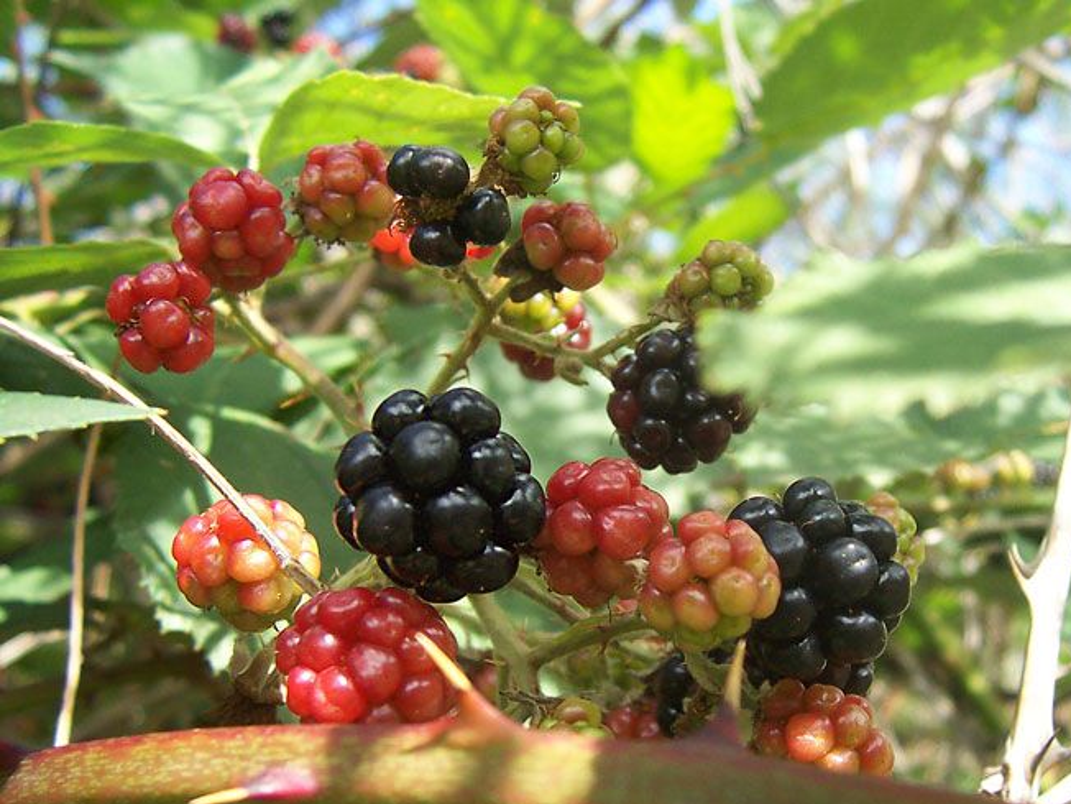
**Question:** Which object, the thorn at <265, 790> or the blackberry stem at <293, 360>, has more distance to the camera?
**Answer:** It would be the blackberry stem.

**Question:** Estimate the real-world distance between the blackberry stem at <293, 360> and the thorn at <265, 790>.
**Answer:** About 68 millimeters, straight-line.

